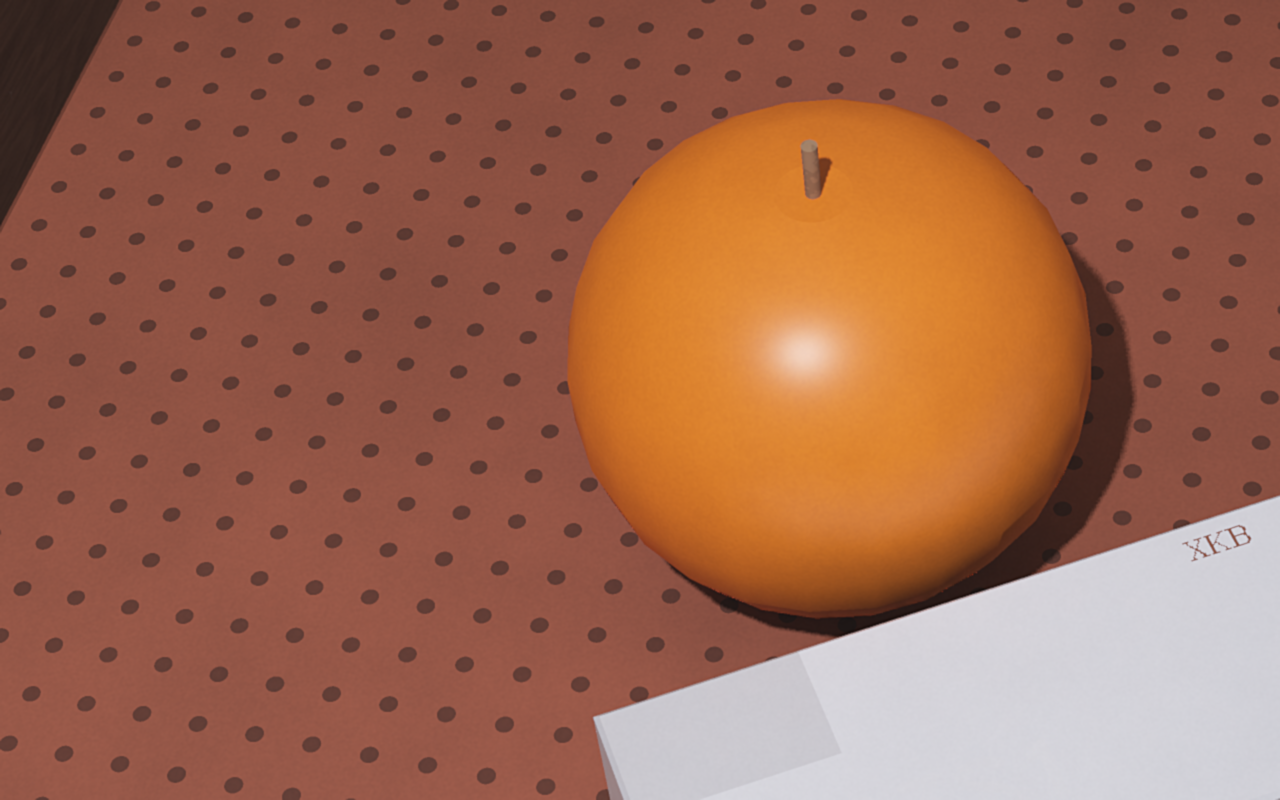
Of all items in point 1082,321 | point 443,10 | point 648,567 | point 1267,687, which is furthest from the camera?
point 443,10

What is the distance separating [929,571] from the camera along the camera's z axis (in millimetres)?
477

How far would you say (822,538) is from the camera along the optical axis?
1.531ft

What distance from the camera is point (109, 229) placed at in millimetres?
585

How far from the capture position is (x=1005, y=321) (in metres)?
0.465

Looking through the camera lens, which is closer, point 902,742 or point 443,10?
point 902,742

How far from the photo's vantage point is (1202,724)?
0.447 metres

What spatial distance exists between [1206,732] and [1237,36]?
18.4 cm

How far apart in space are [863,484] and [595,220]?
5.05 inches

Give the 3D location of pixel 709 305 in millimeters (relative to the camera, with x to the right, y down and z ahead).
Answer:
(10, -14, 463)

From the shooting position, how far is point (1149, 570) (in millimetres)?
465

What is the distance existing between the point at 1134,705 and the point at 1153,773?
0.012 meters

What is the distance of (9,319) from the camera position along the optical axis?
57.3 cm

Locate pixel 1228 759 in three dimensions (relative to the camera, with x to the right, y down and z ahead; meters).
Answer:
(0.083, 0.051, 0.443)

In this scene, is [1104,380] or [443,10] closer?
[1104,380]

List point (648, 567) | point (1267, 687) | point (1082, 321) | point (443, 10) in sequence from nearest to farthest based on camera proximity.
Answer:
point (1267, 687) → point (1082, 321) → point (648, 567) → point (443, 10)

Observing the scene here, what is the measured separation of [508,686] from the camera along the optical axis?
20.08 inches

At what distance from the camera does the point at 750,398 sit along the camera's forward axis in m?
0.459

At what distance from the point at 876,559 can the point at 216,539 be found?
0.126 meters

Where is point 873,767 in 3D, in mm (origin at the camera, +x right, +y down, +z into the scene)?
(33, 53, 448)

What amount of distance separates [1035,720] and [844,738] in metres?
0.028

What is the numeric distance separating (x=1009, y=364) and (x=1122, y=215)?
0.345ft

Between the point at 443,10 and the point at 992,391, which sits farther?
the point at 443,10
